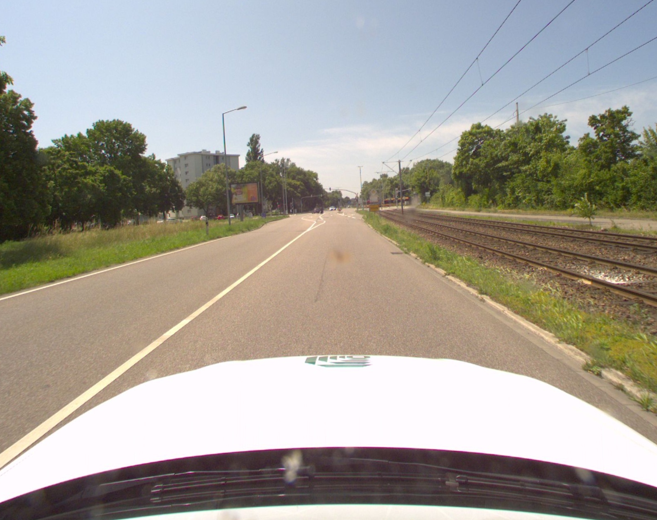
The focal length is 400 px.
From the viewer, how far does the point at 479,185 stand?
5173cm

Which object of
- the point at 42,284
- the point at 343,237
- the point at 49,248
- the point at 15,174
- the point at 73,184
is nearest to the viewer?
the point at 42,284

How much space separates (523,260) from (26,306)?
407 inches

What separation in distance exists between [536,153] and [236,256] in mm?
30927

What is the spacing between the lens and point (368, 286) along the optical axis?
798 cm

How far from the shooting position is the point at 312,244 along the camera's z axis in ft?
55.4

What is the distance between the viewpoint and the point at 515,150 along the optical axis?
40.4 meters

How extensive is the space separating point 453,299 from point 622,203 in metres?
25.0

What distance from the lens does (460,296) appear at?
22.5ft

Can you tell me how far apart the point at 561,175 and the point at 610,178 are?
19.7 ft

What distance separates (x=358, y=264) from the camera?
1105cm

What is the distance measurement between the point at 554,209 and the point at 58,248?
3521 centimetres

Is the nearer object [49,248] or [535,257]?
[535,257]

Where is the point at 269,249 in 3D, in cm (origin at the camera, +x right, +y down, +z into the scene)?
(-223, -42, 1528)

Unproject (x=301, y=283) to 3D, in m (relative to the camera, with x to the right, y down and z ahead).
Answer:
(-0.56, 0.45, 8.45)

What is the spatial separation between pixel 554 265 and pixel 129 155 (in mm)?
84291

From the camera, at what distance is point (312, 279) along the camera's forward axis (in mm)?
8843

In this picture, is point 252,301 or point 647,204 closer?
point 252,301

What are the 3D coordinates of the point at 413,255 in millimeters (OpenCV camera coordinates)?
(2622, -185, 12441)

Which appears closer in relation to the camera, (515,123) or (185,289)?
(185,289)

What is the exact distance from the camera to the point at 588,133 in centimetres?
2809

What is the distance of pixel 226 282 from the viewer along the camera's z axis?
8.65 meters

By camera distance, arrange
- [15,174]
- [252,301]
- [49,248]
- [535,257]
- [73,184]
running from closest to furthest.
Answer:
[252,301] → [535,257] → [49,248] → [15,174] → [73,184]
